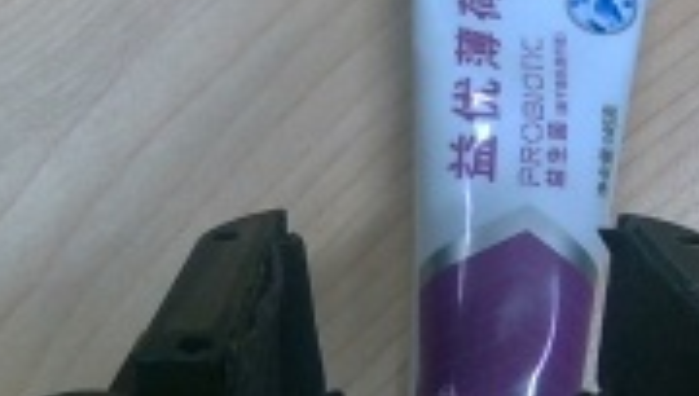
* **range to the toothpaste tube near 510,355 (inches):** 5.4
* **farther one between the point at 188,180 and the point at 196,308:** point at 188,180
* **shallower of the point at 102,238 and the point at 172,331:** point at 172,331
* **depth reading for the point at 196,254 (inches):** 3.9
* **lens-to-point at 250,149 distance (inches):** 6.6
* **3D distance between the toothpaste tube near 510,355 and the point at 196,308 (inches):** 2.7
